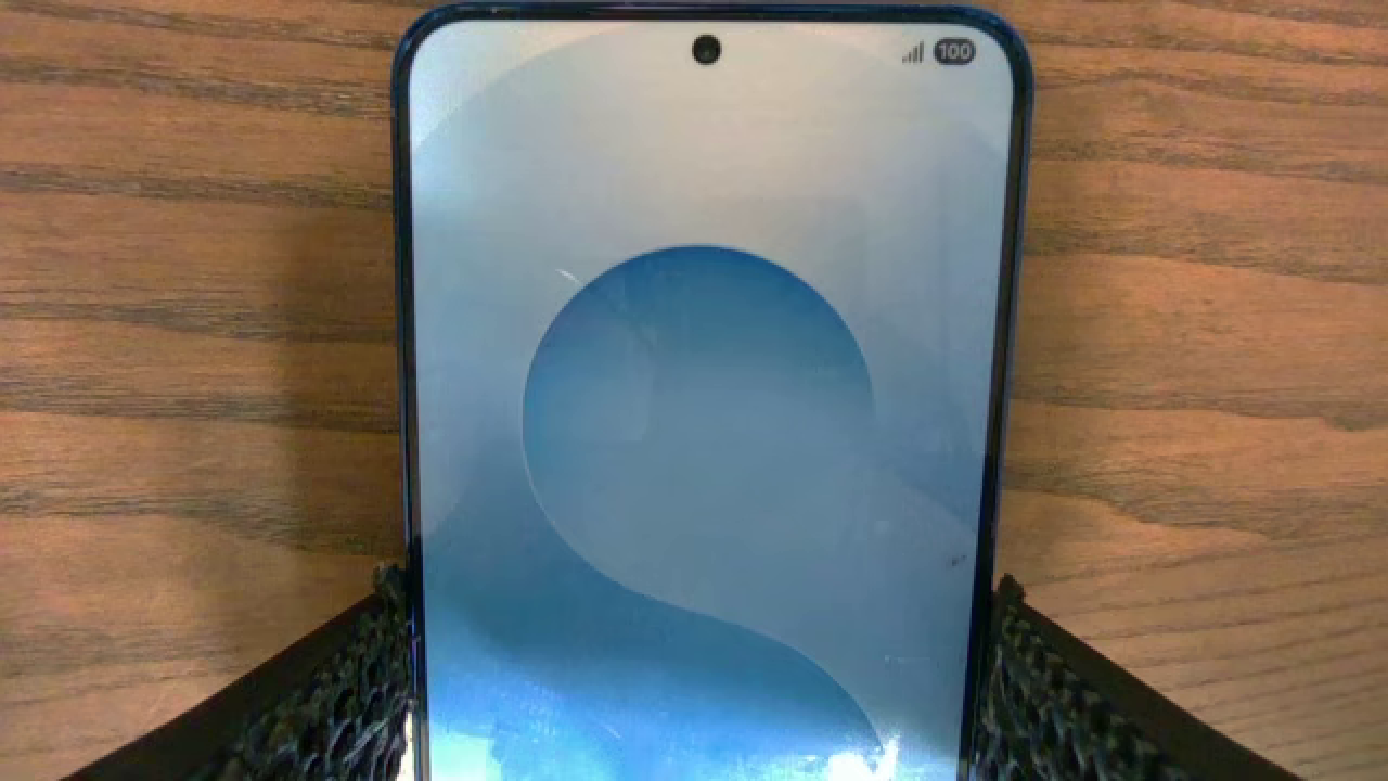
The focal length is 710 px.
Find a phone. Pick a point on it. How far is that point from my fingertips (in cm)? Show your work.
Where the fingertips would meet: pixel (691, 641), depth ≈ 9.5 cm
Phone: pixel (710, 183), depth ≈ 8.3 cm
Ahead = object depth - fingertip depth = 8.3 - 9.5 = -1.2 cm
Right of the fingertips ≈ 0.2 cm
Down from the fingertips ≈ -5.8 cm
Distance = √(ahead² + right² + down²) = √((-1.2)² + 0.2² + (-5.8)²) = 5.9 cm
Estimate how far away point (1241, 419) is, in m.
0.121
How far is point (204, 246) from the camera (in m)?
0.087
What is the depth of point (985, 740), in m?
0.089
